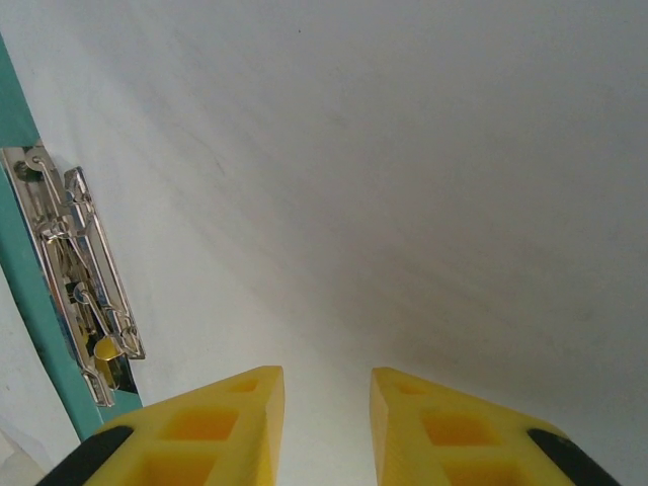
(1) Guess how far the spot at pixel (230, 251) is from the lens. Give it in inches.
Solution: Roughly 4.6 inches.
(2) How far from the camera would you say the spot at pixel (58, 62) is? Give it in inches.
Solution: 5.0 inches.
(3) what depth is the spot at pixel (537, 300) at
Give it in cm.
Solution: 8.6 centimeters, roughly.
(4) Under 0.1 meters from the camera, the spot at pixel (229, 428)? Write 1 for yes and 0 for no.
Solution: 1
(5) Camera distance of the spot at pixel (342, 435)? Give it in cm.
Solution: 11.6 centimeters from the camera.
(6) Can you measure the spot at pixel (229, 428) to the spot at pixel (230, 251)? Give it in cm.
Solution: Around 5.7 centimeters.
